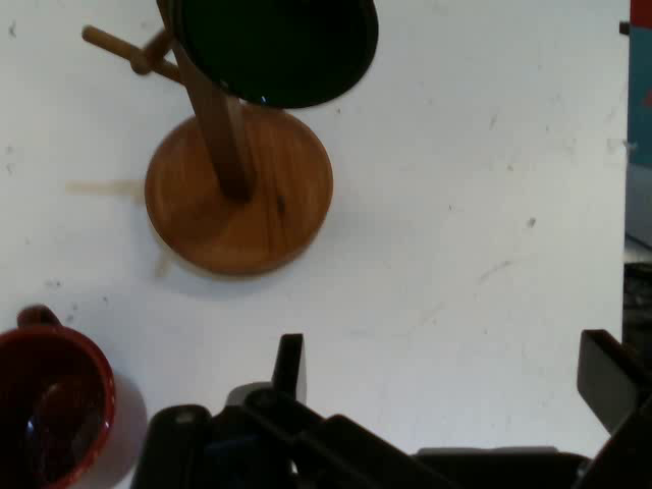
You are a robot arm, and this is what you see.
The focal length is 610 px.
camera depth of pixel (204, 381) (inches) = 17
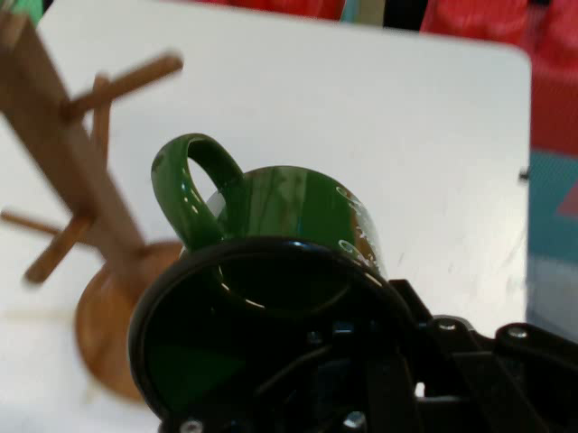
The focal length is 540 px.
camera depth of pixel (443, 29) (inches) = 30
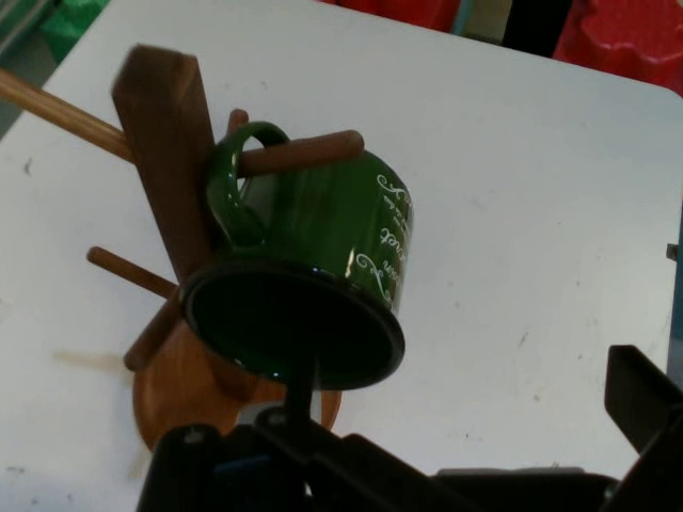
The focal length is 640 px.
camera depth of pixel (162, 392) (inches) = 18
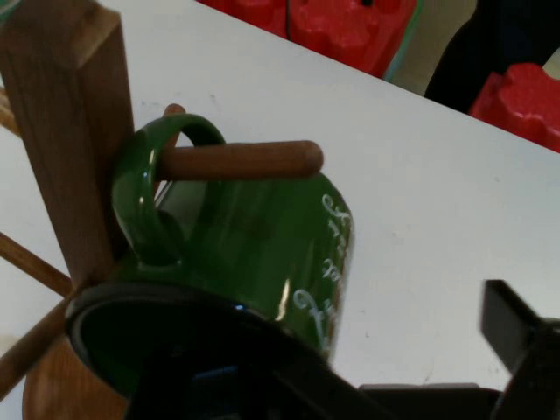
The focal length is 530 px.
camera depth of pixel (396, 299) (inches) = 18
